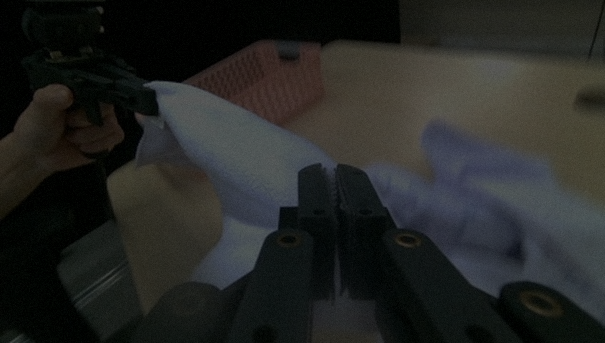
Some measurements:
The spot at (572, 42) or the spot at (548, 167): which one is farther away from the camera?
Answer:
spot at (572, 42)
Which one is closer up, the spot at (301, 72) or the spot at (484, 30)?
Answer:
spot at (301, 72)
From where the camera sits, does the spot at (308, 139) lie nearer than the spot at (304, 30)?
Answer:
yes
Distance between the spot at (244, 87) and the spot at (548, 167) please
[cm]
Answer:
55.7
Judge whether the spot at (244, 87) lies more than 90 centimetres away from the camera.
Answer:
no
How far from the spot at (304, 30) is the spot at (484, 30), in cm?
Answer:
82.0
